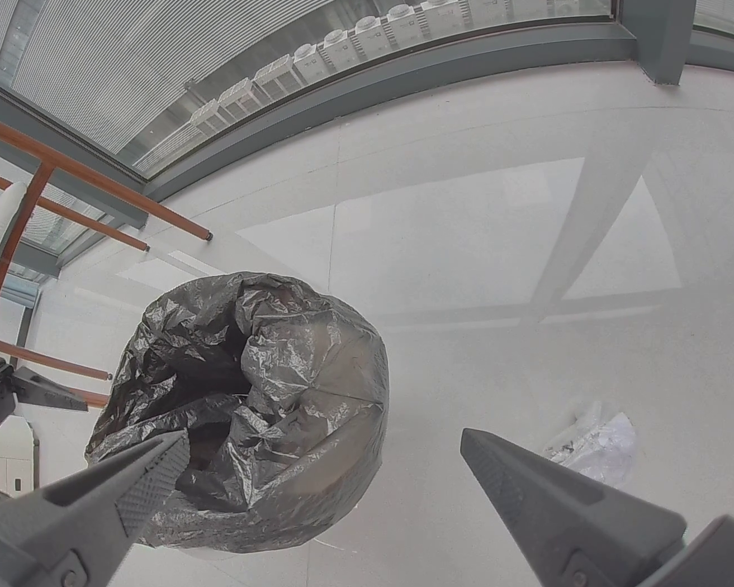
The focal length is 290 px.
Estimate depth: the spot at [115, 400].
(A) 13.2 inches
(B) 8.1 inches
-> (B) 8.1 inches
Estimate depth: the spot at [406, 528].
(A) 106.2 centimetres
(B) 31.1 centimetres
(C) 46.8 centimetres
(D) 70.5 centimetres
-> (B) 31.1 centimetres
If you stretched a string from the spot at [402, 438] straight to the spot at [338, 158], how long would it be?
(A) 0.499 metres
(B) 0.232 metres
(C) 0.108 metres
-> (A) 0.499 metres
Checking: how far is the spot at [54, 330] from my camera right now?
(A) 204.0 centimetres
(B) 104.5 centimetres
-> (B) 104.5 centimetres
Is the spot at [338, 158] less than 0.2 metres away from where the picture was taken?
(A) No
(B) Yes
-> (A) No
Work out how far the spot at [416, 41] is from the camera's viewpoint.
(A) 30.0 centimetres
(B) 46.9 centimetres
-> (B) 46.9 centimetres
